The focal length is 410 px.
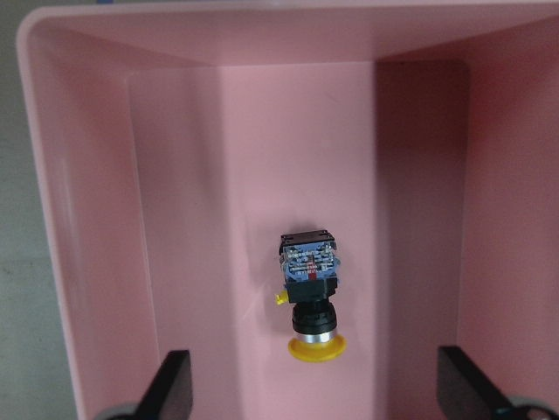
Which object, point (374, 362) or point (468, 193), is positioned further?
point (374, 362)

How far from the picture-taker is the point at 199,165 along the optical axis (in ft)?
0.843

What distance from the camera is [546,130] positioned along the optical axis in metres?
0.200

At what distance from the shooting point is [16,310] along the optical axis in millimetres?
275

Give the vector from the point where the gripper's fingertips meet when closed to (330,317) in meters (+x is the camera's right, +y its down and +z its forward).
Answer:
(0.019, 0.008, 0.093)

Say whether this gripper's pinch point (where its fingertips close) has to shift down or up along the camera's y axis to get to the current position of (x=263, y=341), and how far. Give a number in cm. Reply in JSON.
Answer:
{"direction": "down", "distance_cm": 3.4}

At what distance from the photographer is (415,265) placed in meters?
0.280

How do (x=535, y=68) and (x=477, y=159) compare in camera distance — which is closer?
(x=535, y=68)

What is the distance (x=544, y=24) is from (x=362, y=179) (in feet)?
0.407

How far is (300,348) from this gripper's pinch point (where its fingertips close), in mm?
102

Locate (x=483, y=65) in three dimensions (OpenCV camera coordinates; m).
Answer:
(0.123, -0.088, 0.244)

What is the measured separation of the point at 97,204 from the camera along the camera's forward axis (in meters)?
0.203

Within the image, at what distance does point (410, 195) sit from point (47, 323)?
0.860 ft

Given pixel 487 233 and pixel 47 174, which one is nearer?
pixel 47 174

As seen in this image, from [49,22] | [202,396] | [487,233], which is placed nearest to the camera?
[49,22]

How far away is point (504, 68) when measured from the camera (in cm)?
22.7

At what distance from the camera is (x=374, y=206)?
10.64 inches

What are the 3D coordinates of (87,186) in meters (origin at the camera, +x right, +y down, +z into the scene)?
(-0.093, -0.012, 0.195)

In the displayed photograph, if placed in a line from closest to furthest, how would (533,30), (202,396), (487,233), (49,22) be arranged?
(49,22)
(533,30)
(487,233)
(202,396)

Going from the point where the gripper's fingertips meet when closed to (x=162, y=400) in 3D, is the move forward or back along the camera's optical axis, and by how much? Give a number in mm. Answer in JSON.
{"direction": "back", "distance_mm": 47}

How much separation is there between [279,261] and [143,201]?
0.096m

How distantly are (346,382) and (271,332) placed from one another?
2.72 inches

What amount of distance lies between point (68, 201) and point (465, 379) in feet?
0.549

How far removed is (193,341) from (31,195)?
143 mm

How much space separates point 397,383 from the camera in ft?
0.978

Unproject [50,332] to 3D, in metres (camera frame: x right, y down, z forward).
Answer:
(-0.159, 0.083, 0.279)

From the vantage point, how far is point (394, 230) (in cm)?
27.4
